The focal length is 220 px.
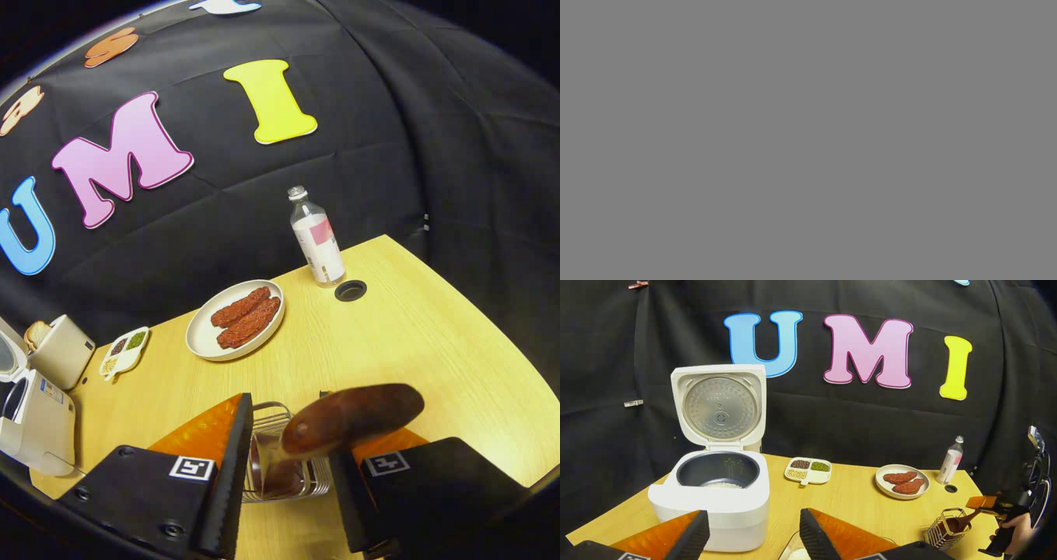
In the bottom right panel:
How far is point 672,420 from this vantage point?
91.0cm

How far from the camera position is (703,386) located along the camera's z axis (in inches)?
18.46

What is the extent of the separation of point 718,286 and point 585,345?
2.194ft

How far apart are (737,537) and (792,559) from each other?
13.0 cm

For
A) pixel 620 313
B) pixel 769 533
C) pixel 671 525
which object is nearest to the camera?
pixel 671 525

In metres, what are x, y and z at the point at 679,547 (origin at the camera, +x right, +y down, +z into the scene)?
(-0.062, 0.079, 0.079)

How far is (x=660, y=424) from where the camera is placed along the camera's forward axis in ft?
2.965

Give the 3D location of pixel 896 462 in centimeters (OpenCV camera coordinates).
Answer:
(40.0, 20.8, 87.6)

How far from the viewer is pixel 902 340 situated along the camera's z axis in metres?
0.722

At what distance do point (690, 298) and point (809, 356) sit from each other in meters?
0.640

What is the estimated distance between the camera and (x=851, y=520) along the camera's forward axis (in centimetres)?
51.5

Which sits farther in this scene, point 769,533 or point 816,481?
point 816,481

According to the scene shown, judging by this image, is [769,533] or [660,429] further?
[660,429]

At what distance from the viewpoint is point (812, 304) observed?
72.2 centimetres

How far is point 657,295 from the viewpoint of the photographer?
68.5 cm

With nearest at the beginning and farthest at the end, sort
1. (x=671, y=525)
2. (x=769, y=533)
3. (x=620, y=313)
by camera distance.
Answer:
1. (x=671, y=525)
2. (x=769, y=533)
3. (x=620, y=313)

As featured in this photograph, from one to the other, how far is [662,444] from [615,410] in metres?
0.338

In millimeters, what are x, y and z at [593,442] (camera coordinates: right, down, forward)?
(-920, 121, 572)

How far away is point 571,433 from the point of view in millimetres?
452

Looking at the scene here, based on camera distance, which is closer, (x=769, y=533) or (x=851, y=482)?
(x=769, y=533)

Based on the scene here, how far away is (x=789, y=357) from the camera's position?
808 mm

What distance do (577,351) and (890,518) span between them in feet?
4.358

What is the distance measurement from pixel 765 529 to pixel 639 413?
0.944 m
